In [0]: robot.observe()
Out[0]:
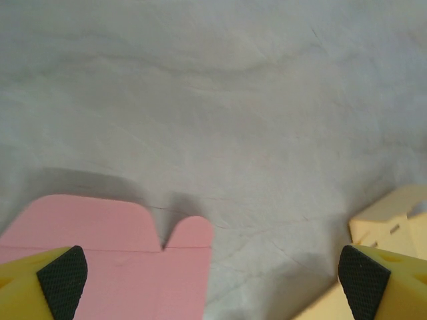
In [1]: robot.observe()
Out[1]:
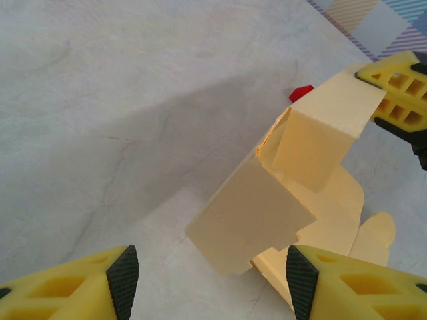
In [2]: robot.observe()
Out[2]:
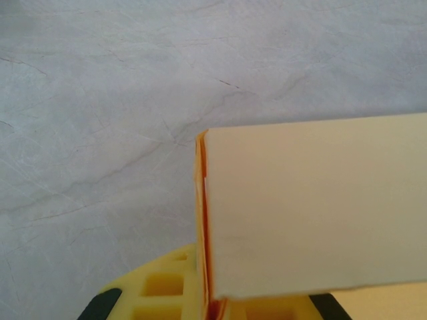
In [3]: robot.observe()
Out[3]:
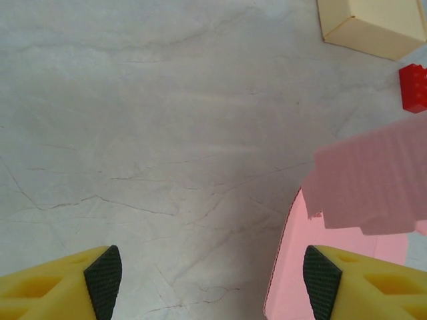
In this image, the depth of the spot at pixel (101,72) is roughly 0.20 metres.
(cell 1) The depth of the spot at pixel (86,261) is 0.08 metres.
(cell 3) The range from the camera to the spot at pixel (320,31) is 0.32 metres.
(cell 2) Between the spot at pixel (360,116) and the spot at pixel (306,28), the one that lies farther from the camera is the spot at pixel (306,28).
